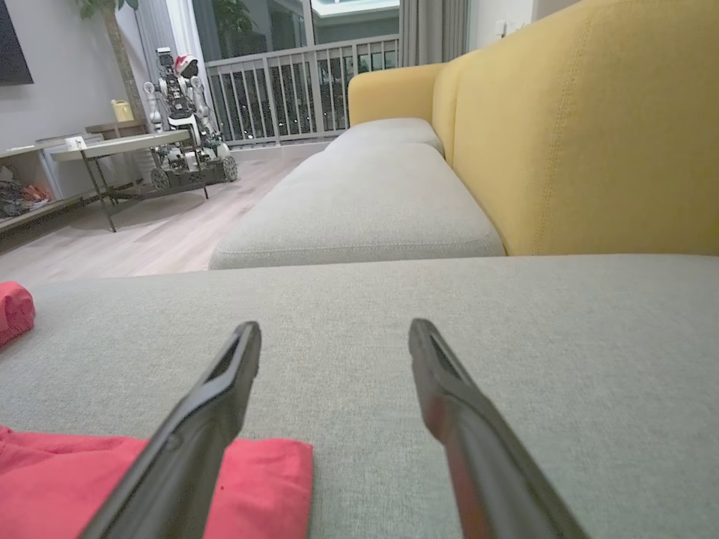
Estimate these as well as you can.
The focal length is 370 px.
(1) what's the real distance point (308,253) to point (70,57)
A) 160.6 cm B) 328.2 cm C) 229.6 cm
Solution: B
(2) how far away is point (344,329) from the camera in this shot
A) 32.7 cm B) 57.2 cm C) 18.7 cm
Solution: A
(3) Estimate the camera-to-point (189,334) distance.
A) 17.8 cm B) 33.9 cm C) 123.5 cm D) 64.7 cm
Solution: B
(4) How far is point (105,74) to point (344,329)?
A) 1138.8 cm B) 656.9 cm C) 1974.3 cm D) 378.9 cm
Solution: D
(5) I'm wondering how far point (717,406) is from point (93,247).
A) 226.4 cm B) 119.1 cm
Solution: A
